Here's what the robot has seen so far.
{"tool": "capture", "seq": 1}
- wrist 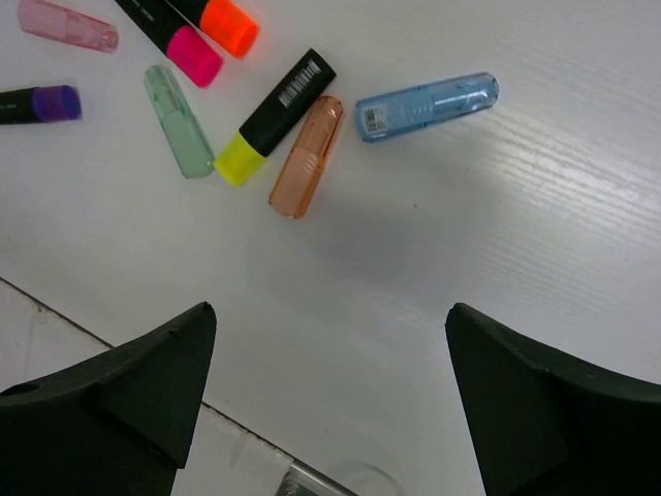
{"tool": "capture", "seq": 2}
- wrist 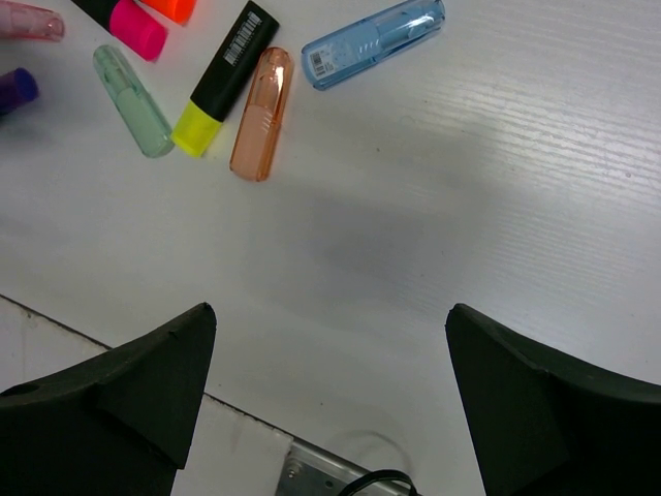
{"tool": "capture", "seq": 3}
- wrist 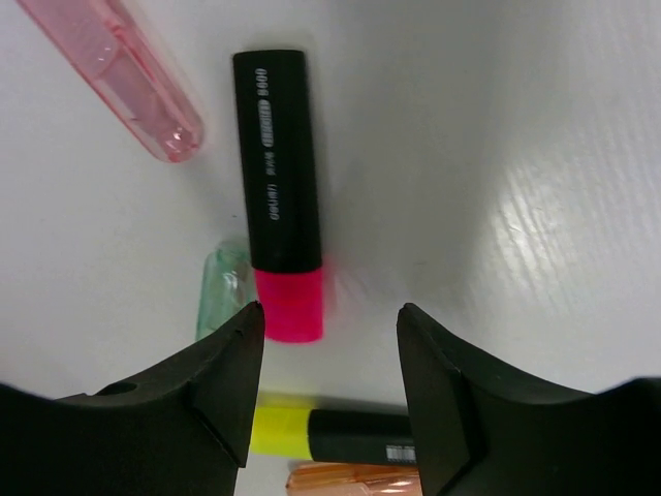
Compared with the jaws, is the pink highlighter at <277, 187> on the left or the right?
Left
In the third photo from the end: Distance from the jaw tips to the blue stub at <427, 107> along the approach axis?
Approximately 140 millimetres
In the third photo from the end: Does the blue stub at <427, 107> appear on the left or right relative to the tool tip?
Right
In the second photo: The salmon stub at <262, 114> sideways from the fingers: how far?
Left 44 millimetres
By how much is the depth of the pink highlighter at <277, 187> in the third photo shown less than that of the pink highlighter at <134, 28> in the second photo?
131 millimetres
